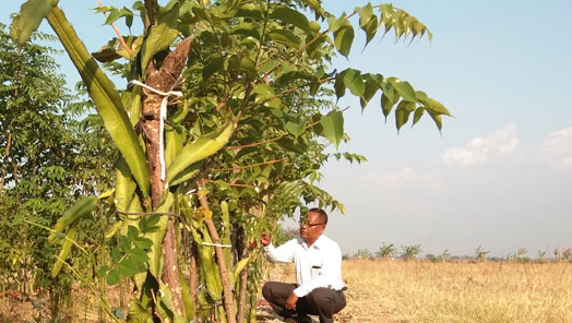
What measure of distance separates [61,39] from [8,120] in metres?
5.69

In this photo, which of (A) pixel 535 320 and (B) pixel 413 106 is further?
(A) pixel 535 320

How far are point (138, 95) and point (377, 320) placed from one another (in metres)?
5.44

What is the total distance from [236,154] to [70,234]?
3.18ft

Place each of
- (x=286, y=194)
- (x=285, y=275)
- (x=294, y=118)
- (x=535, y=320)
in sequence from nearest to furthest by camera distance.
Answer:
1. (x=294, y=118)
2. (x=286, y=194)
3. (x=535, y=320)
4. (x=285, y=275)

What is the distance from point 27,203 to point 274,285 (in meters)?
2.60

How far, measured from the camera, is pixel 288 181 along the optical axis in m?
3.72

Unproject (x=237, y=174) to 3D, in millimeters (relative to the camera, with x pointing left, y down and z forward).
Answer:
(248, 64, 3069)

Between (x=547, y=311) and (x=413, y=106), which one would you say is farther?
(x=547, y=311)

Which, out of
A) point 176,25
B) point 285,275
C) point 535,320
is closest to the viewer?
point 176,25

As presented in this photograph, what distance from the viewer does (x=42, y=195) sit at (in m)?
6.33

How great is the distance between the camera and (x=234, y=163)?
2.95m

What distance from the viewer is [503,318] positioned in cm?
546

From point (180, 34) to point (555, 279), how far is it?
11888 mm

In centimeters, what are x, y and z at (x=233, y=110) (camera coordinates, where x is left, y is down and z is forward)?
(18, -17, 207)

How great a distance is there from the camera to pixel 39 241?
5.89 meters

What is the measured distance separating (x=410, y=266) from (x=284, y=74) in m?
17.1

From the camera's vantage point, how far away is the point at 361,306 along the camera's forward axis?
26.0ft

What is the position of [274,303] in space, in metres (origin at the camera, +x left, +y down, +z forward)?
(0.12, 1.51, 6.36)

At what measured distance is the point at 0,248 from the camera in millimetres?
5972

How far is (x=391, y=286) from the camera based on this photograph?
34.4ft

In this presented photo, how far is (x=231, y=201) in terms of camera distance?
2.95m
